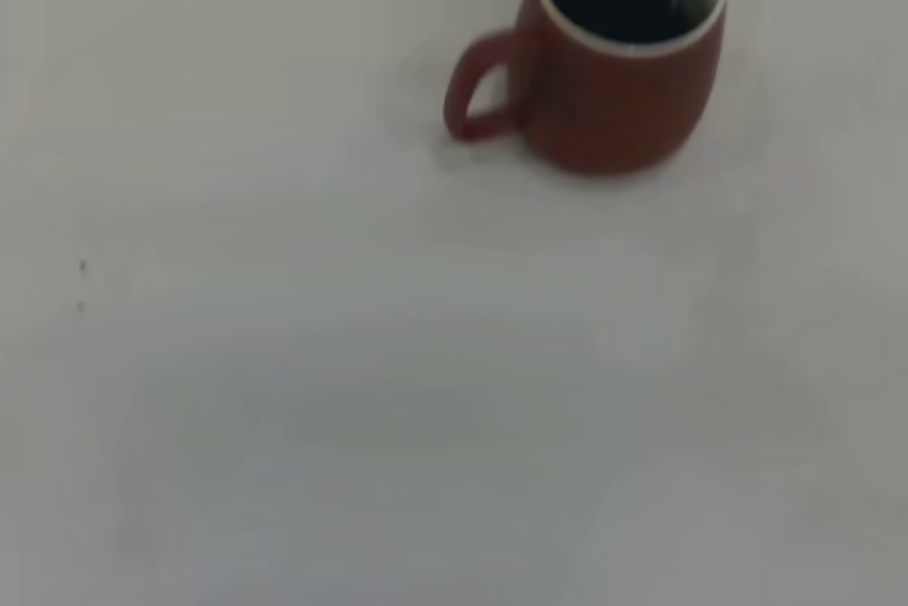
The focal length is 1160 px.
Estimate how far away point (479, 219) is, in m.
0.535
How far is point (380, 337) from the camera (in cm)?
51.4
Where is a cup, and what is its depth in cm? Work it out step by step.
Pixel: (603, 82)
Edge pixels: (449, 85), (713, 85)
Span in the image = 713 - 449 = 264 px
True span: about 11.5 cm
Depth = focal length * true span / span in the image = 1160 * 11.5 / 264 = 50.5 cm
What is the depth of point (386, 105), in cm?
55.7
